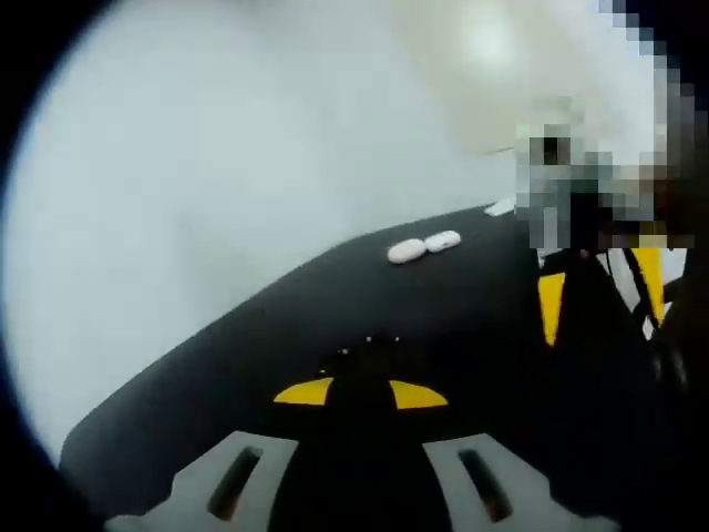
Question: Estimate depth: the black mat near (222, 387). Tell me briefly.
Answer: Around 7.6in.

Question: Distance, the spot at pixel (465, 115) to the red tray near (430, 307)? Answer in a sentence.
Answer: This image doesn't seem to have a red tray in it.

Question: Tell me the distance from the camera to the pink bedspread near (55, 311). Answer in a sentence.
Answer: I can't see the pink bedspread here.

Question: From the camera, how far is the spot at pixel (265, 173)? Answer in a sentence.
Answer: The depth is 25.4in.

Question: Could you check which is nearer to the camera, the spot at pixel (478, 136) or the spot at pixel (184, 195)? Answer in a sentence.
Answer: Pretty sure it's the spot at pixel (184, 195).

